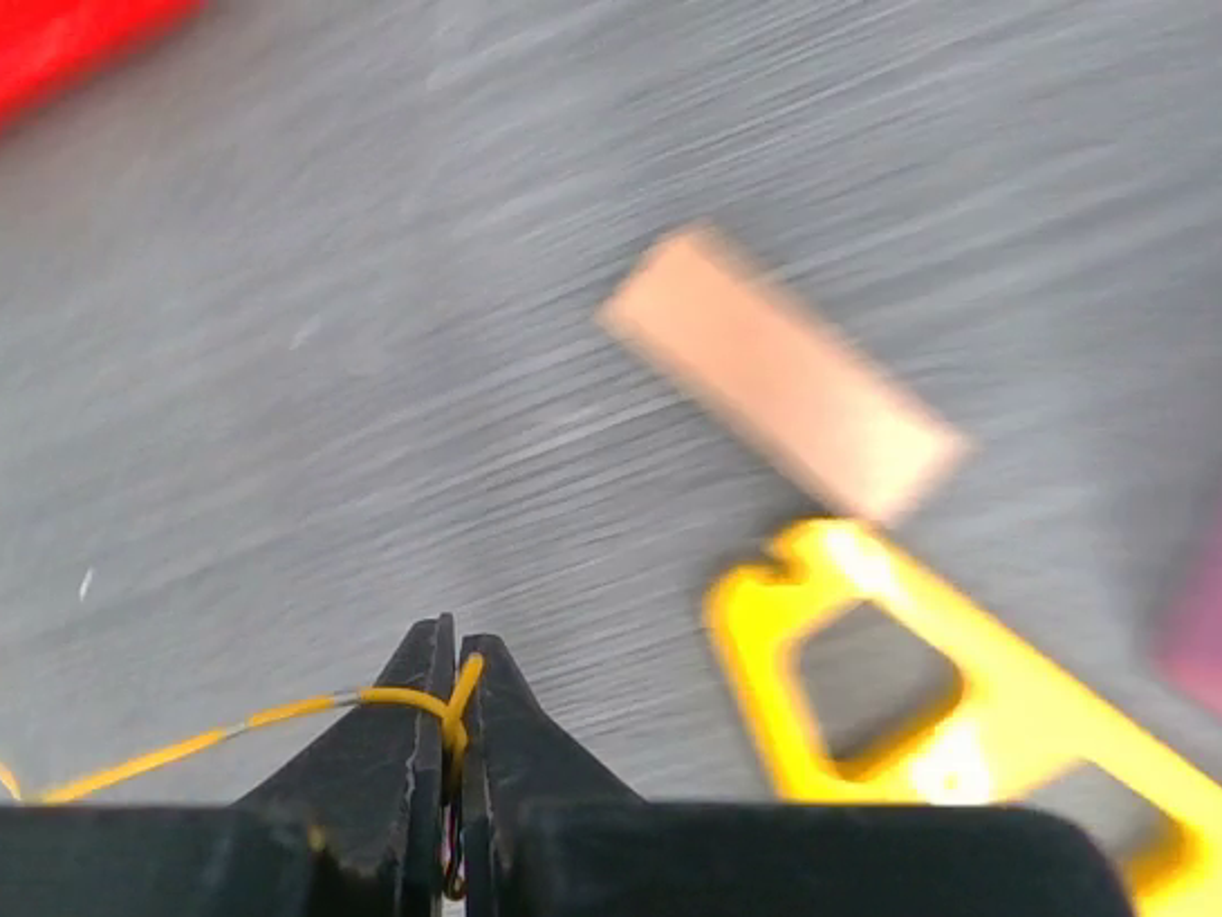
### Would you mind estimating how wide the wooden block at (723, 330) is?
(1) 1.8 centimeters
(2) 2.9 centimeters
(2) 2.9 centimeters

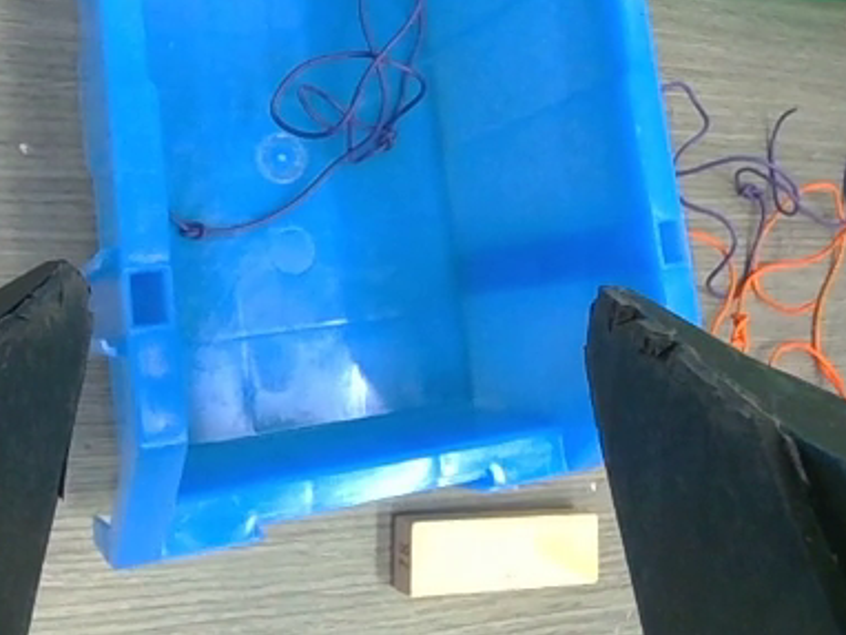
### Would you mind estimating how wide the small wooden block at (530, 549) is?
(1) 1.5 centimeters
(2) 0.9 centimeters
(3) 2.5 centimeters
(3) 2.5 centimeters

